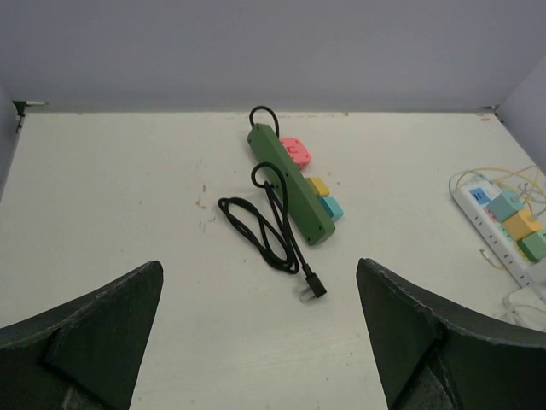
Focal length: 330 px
### Which of the two, the surface at [105, 294] or the surface at [408, 121], is further from the camera?
surface at [408, 121]

### So how far away from us is the surface at [66, 29] in this picture (centimetres)?
55.3

### How far does the surface at [274, 325] lie from the point of view of this shot (centimetres)?
47.1

